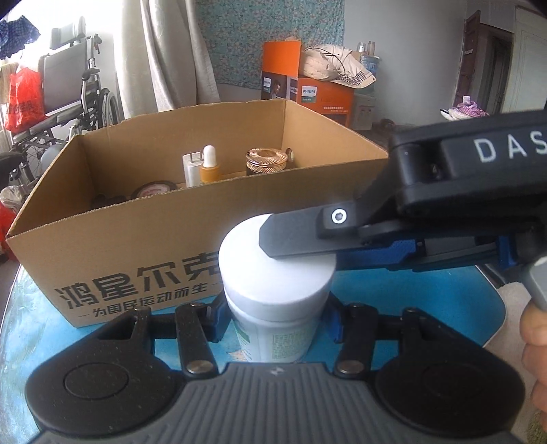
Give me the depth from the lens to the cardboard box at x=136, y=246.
14.7 cm
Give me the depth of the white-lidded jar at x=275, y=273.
9.6 cm
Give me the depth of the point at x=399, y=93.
233.2 cm
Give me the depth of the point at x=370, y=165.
18.7 cm
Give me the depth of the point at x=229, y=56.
157.8 cm
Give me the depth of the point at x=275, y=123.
35.6 cm
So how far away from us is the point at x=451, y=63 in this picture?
226.7 cm
